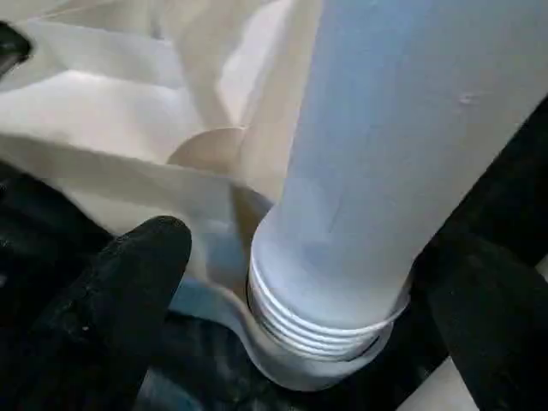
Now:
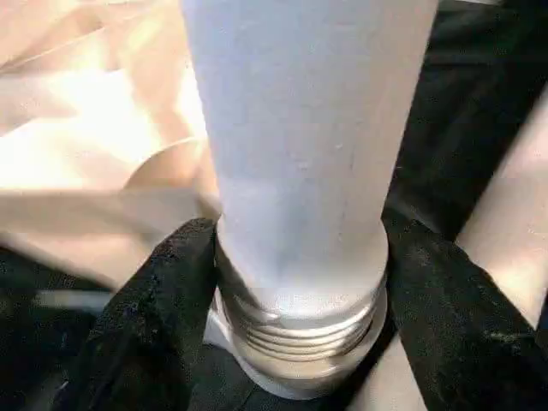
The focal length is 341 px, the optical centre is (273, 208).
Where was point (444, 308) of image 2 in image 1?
on the gripper
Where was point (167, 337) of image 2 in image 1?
on the gripper
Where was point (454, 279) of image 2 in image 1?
on the gripper
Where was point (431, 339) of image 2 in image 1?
on the gripper
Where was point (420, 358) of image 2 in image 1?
on the gripper
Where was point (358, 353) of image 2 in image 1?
on the gripper
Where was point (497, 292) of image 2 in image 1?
on the gripper
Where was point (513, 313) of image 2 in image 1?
on the gripper
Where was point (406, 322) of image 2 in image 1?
on the gripper
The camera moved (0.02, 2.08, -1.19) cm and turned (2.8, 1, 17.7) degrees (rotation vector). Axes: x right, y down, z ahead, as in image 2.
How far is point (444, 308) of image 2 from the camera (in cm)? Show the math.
Same point in image 1: it moves with the camera, so can't triangulate
Depth by eye ≈ 6.8 cm
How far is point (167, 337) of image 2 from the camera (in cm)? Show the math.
Same point in image 1: it moves with the camera, so can't triangulate
Depth by eye ≈ 6.6 cm
